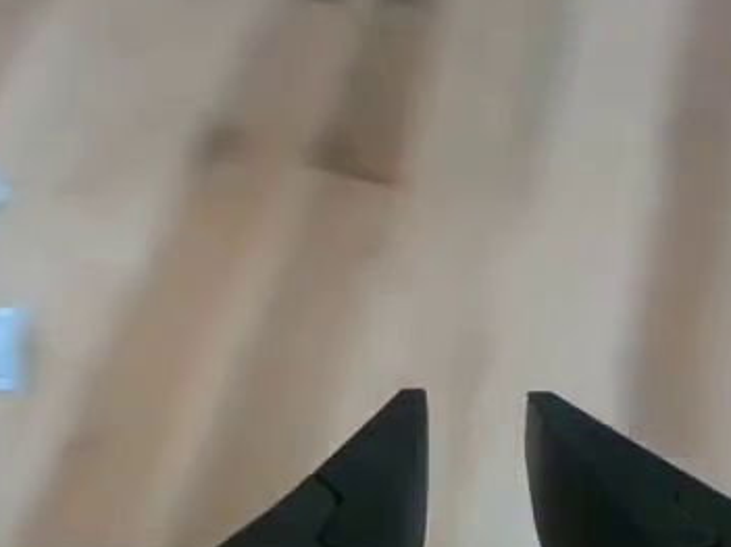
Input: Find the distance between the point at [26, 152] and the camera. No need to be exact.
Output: It's roughly 11 in from the lens.
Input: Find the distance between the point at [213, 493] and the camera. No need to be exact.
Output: It's roughly 8 in from the lens.
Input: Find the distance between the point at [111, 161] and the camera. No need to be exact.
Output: It's roughly 11 in from the lens.
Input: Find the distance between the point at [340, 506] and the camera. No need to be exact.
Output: It's roughly 3 in from the lens.
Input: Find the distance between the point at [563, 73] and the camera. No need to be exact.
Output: It's roughly 11 in from the lens.
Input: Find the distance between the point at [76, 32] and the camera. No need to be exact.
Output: It's roughly 12 in from the lens.
